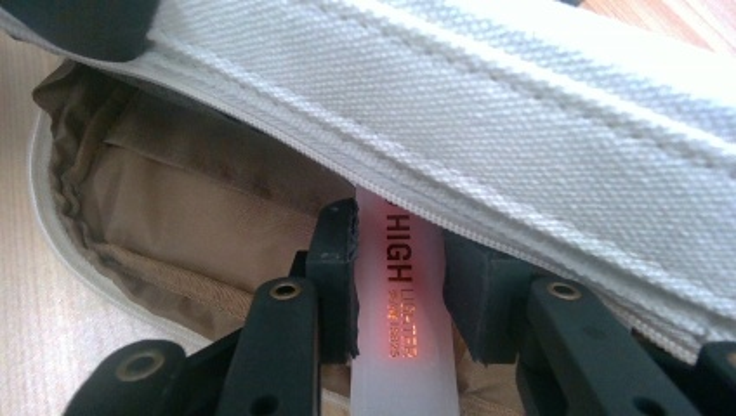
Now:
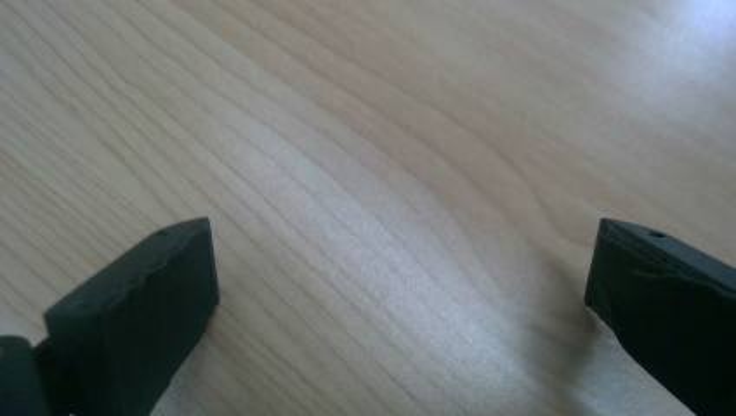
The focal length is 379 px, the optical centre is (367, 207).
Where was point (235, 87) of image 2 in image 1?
out of view
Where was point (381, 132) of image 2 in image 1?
out of view
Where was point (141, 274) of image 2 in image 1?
on the gripper
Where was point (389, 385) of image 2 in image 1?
out of view
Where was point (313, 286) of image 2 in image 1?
out of view
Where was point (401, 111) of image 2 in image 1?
out of view
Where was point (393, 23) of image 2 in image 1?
out of view
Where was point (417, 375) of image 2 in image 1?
out of view
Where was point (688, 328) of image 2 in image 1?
on the gripper
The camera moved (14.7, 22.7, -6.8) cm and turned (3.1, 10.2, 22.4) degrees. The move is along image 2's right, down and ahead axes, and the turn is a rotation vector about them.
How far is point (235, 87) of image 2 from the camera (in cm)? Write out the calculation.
Match in image 1: out of view, so can't triangulate
Depth by eye ≈ 12.6 cm
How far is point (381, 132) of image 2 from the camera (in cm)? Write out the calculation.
Match in image 1: out of view, so can't triangulate
Depth by eye ≈ 12.0 cm
